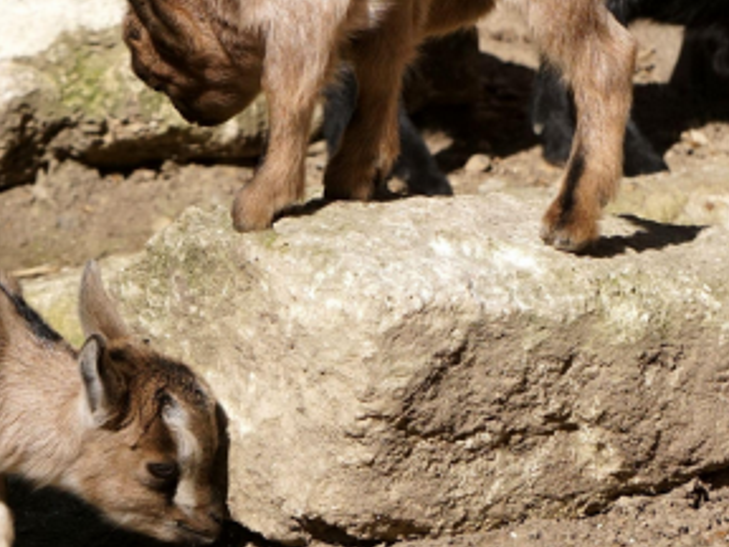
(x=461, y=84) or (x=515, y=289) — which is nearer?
(x=515, y=289)

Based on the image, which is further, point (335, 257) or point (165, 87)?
point (165, 87)

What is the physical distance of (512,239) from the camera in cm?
912

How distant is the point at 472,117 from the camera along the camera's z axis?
48.8 feet

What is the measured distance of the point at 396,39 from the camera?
10.5 m

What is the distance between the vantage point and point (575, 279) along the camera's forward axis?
28.8 feet

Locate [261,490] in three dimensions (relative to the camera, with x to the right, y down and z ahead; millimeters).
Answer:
(-261, 551, 9010)

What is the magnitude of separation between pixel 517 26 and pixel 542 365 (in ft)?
25.4

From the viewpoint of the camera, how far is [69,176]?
45.6ft

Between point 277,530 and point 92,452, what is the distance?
23.4 inches

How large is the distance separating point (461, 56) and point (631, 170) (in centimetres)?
135

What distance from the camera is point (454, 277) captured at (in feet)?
28.1

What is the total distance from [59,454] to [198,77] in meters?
1.54

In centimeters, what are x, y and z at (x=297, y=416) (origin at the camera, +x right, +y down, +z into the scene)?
(-17, 35, 874)

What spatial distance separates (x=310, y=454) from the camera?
8.70 m

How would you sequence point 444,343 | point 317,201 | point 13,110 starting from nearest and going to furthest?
1. point 444,343
2. point 317,201
3. point 13,110

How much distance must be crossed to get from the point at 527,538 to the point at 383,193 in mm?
2190

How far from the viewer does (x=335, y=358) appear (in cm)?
844

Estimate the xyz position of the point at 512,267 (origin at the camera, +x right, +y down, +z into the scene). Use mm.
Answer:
(367, -16, 8789)

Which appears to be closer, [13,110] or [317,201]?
[317,201]

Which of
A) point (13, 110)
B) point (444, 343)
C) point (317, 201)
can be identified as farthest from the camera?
point (13, 110)

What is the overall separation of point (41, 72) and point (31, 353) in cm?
404

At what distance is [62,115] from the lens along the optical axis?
1356cm
